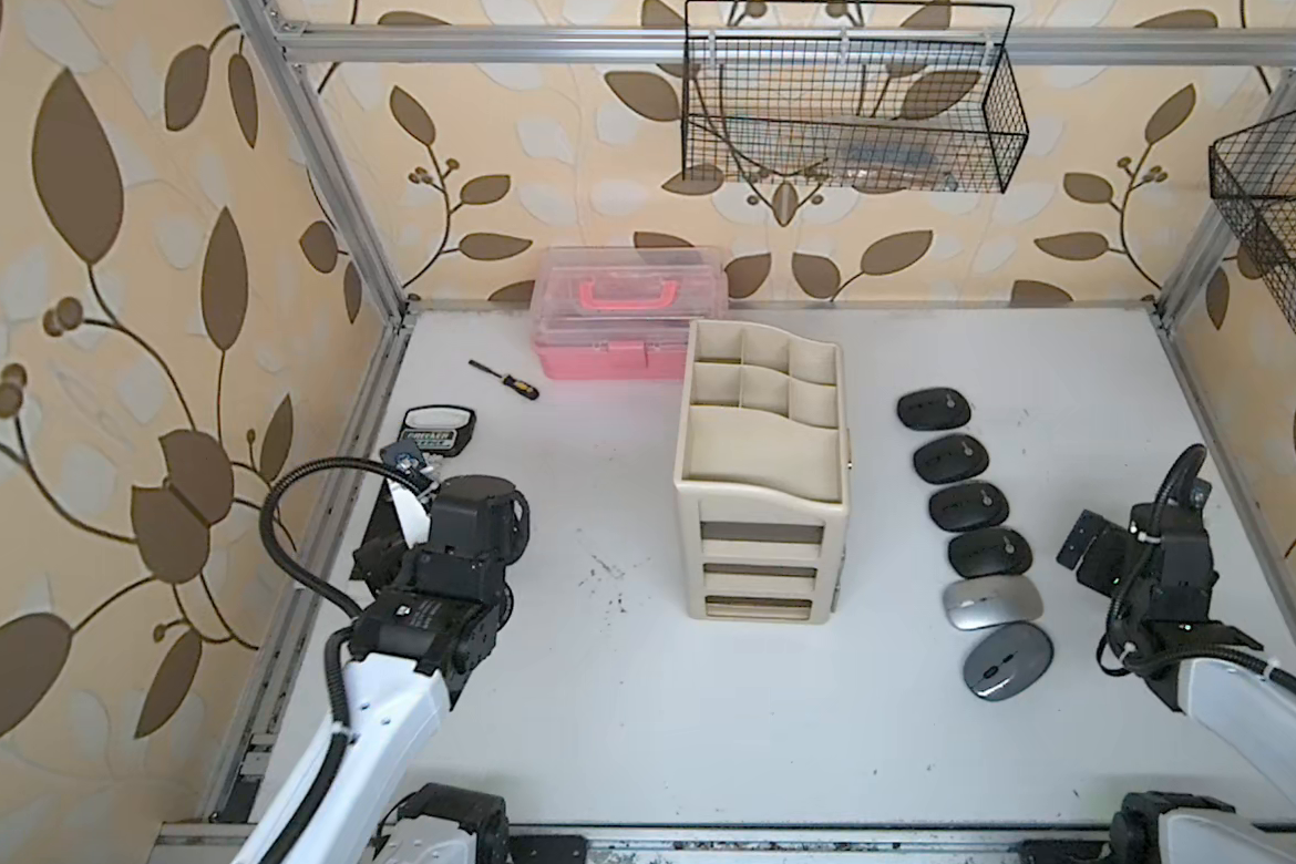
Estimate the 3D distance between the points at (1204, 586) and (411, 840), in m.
0.666
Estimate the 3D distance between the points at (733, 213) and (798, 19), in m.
0.284
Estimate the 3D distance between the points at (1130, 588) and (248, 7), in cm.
107.4
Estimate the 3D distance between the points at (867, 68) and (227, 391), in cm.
80.3
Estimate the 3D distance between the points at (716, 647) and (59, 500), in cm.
61.5
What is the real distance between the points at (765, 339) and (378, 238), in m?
0.667
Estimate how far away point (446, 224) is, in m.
1.166
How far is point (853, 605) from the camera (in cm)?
93.1
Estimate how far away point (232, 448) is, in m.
0.878
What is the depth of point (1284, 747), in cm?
51.4
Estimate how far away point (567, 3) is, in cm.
92.5
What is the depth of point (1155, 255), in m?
1.189
